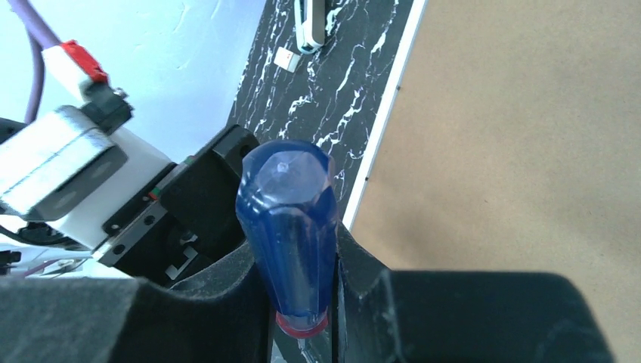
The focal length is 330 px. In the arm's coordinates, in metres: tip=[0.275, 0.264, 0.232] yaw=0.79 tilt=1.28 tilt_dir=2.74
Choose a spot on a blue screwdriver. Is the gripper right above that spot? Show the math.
Blue screwdriver: pixel (286, 200)
Where the gripper would land: (499, 237)
Error right in the image ≈ 0.062 m (as if seen from straight overhead; perspective puts the point's pixel left of the landing spot)
Error up in the image ≈ -0.004 m
Image right, in the arm's axes = (cos(yaw), sin(yaw)) = (cos(0.79), sin(0.79)) = (0.704, 0.710)
Image up, in the arm's axes = (-sin(yaw), cos(yaw)) = (-0.710, 0.704)
Move = error right × image right + error up × image up = 0.062 × (0.704, 0.710) + (-0.004) × (-0.710, 0.704) = (0.046, 0.041) m
Goal = tip + move = (0.275, 0.264) + (0.046, 0.041) = (0.321, 0.305) m
Length of the move = √(0.046² + 0.041²) = 0.062 m
Lined up (within 0.02 m)? 0.062 ≥ 0.02, so no
